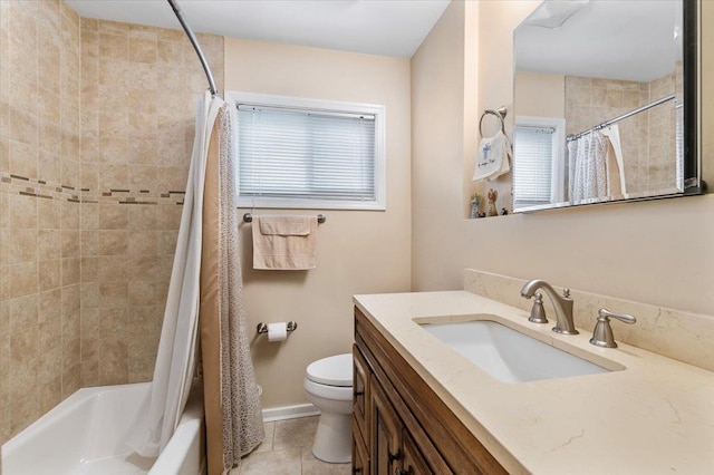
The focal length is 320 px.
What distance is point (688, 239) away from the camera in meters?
0.72

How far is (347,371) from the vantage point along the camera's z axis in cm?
169

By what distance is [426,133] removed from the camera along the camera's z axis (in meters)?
1.97

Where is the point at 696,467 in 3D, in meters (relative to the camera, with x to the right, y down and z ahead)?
(0.41, 0.28, 0.39)

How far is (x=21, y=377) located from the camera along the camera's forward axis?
1385mm

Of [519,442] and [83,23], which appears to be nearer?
[519,442]

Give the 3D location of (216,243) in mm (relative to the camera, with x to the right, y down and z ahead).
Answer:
(-653, 29, 1505)

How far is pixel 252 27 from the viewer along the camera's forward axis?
73.8 inches

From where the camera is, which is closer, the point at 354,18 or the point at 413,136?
the point at 354,18

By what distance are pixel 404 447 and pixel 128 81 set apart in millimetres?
2274

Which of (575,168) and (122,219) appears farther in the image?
(122,219)

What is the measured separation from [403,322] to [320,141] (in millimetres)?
1517

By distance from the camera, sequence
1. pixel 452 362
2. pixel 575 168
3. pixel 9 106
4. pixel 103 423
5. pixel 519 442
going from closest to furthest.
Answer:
pixel 519 442 → pixel 452 362 → pixel 575 168 → pixel 9 106 → pixel 103 423

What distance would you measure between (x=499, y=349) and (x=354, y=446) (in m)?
0.72

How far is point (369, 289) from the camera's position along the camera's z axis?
2.18 m

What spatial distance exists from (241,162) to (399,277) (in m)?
1.28

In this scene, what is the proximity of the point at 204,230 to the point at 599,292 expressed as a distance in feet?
4.99

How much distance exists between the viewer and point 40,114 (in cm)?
152

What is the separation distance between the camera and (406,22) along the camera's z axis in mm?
1840

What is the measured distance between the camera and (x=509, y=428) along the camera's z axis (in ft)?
1.53

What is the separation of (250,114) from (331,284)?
120cm

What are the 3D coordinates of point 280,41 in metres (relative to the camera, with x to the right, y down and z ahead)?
(-0.48, -1.22, 2.02)

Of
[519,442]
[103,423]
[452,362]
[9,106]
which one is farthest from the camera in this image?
[103,423]
